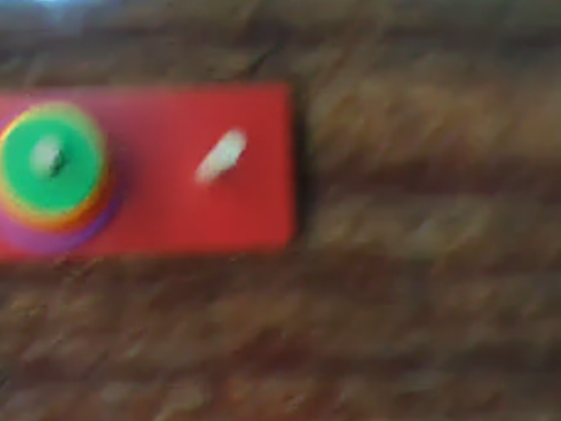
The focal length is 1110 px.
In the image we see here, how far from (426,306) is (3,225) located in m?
0.161

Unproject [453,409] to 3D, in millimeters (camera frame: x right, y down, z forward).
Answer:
(65, 75, 424)

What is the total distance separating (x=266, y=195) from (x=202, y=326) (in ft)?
0.177

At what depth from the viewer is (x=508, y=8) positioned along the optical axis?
1.447 feet

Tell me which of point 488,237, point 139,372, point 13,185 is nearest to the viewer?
point 13,185

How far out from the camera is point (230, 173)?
40.6 cm

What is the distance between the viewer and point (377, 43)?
43.1 centimetres

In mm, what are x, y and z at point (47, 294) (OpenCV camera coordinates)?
(-85, 31, 402)

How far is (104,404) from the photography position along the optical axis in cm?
40.2

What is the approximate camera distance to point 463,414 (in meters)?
0.425

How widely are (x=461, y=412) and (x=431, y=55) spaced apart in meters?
0.137

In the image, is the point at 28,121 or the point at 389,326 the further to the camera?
the point at 389,326

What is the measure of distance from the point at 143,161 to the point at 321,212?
2.78 inches

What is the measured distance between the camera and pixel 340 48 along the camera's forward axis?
429 mm

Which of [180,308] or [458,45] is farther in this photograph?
[458,45]

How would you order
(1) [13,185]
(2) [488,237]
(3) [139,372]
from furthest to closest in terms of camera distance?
(2) [488,237] → (3) [139,372] → (1) [13,185]

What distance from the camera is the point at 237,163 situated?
0.407 metres

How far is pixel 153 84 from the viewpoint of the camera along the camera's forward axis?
0.415 m

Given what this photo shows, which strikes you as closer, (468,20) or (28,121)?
(28,121)

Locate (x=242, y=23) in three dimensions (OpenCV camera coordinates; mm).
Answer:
(-15, -71, 423)

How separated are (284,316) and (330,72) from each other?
0.095m

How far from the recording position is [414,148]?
430 mm

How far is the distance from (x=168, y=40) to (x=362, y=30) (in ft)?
0.247
